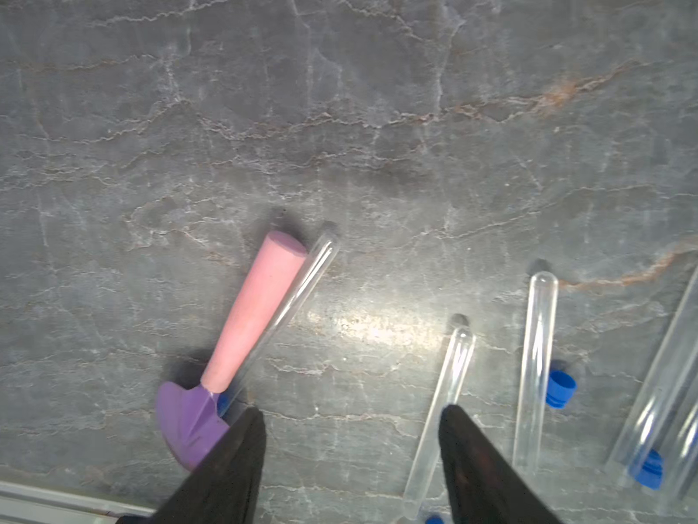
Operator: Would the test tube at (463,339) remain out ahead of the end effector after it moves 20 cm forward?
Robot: nope
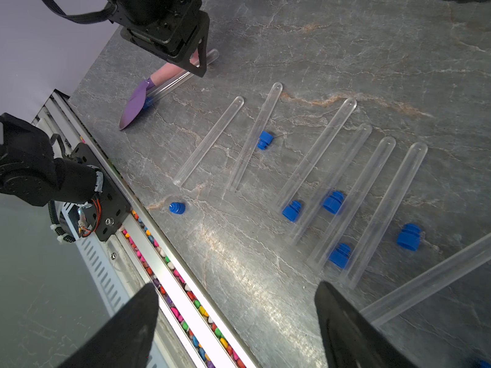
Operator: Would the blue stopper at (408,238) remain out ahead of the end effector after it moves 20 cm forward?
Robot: nope
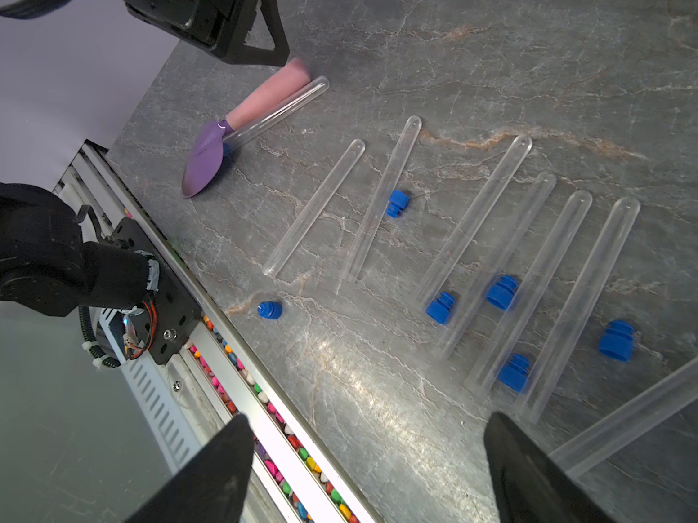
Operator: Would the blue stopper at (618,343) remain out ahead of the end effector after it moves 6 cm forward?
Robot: yep
